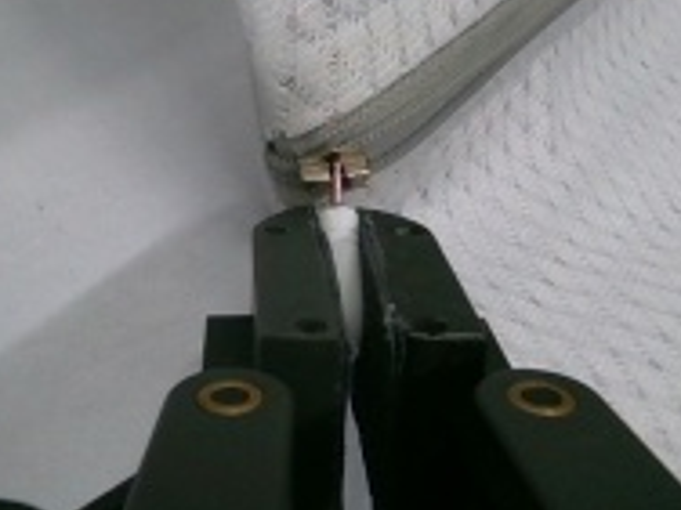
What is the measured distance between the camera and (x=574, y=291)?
5.48 inches

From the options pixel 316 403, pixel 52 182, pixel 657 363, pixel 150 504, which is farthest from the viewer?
pixel 657 363

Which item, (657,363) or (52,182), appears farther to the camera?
(657,363)

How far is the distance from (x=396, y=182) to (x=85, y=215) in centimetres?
4.7

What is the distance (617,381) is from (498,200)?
0.036 meters

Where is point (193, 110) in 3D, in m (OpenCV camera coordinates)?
(-0.024, -0.023, 0.126)

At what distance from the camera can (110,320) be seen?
105mm

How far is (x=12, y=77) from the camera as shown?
11.5cm

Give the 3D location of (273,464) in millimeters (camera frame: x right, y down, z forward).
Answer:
(-6, 17, 65)

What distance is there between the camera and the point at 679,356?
0.142 meters

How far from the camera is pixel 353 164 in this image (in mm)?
110

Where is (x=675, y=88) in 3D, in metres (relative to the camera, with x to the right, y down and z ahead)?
(0.071, -0.036, 0.176)

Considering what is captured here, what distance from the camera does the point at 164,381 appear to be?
104 mm

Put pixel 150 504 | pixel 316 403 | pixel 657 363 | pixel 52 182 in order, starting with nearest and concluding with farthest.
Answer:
pixel 150 504 < pixel 316 403 < pixel 52 182 < pixel 657 363

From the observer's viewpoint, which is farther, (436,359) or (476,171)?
(476,171)

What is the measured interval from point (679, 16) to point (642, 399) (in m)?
0.099

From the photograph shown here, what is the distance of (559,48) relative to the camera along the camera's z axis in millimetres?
160

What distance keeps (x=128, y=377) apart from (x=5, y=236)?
2.6 cm

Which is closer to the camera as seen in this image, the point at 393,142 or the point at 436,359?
the point at 436,359

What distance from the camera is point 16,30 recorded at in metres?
0.119

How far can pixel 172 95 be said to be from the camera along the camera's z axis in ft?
0.410

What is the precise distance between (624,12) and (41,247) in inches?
5.33

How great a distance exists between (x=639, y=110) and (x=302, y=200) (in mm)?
89
